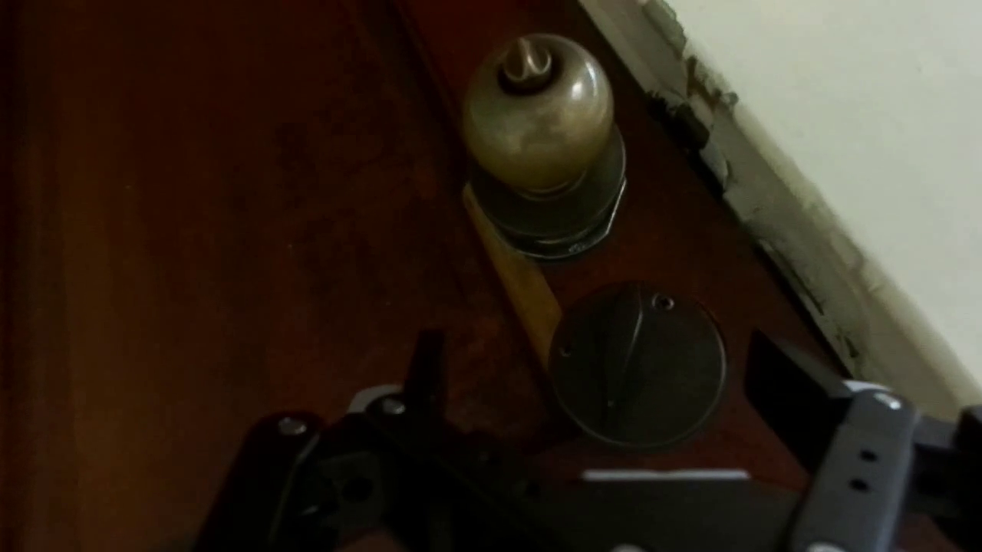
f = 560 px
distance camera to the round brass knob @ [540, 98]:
18.3 cm
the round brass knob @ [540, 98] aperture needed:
5.1 cm
